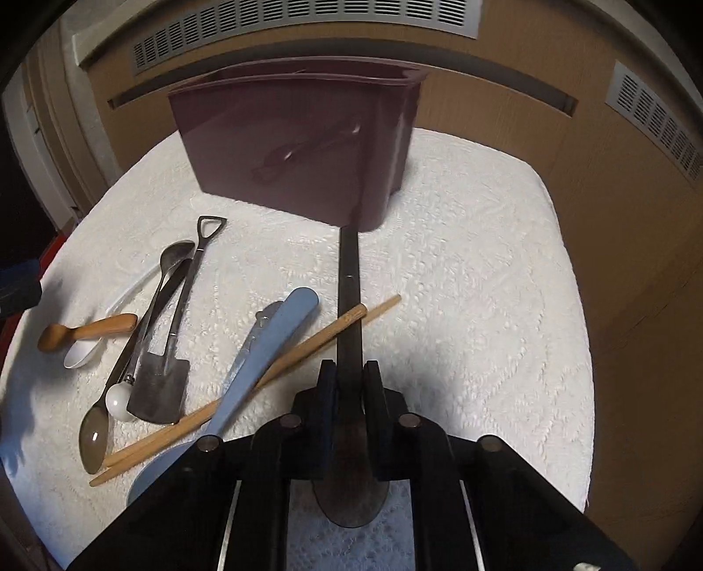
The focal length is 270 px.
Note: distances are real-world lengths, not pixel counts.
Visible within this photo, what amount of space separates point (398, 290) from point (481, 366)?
65 millimetres

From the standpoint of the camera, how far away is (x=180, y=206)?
204mm

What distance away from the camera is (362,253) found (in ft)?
0.565

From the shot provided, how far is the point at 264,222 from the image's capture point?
18.8 centimetres

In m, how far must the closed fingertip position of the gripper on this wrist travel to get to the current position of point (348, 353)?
0.010

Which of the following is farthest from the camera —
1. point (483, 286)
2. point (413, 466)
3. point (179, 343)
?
point (483, 286)

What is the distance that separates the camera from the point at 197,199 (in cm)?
20.7

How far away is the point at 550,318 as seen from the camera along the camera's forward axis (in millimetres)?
147

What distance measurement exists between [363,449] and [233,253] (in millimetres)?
145

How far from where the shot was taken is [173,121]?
0.357 metres

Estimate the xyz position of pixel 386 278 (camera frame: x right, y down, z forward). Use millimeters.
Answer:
(22, -12, 162)

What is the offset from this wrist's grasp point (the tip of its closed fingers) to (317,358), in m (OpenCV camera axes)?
(-0.017, -0.006, 0.005)

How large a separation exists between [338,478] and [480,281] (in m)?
0.141

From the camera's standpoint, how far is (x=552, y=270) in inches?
6.70

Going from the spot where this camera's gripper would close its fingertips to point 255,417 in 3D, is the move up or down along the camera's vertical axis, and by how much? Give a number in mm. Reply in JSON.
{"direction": "down", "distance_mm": 21}

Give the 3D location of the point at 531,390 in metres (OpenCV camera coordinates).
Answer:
(0.103, 0.052, 0.122)

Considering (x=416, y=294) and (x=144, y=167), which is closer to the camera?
(x=416, y=294)

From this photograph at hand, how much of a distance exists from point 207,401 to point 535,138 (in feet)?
1.447

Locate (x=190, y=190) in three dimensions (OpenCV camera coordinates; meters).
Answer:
(-0.156, -0.106, 0.217)

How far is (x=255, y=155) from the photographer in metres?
0.157

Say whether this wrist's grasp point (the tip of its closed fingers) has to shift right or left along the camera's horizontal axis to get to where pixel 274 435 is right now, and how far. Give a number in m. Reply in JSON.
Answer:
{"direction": "left", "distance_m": 0.023}

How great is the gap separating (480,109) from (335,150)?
26.5cm

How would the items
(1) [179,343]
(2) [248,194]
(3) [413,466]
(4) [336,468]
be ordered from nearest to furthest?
(3) [413,466] < (4) [336,468] < (1) [179,343] < (2) [248,194]

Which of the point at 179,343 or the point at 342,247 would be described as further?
the point at 342,247

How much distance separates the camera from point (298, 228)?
0.604 ft

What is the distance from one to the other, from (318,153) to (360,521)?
7.48 inches
